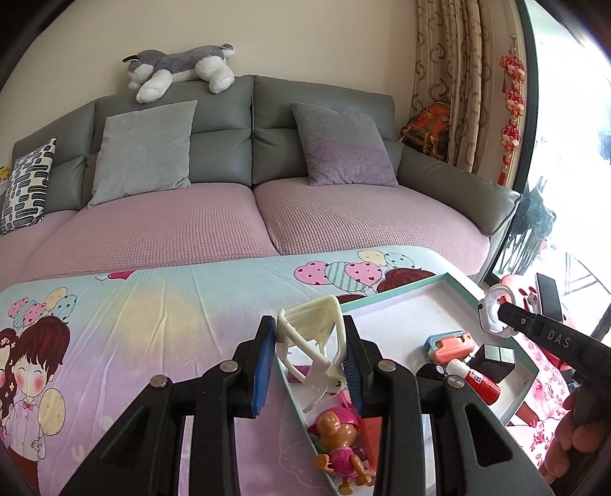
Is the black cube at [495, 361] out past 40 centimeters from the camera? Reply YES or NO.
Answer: NO
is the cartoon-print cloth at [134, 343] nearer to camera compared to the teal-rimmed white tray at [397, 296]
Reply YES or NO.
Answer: YES
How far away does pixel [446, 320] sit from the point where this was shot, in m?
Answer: 0.284 meters
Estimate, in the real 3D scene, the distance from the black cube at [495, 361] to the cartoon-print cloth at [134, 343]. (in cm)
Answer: 42.1 centimeters
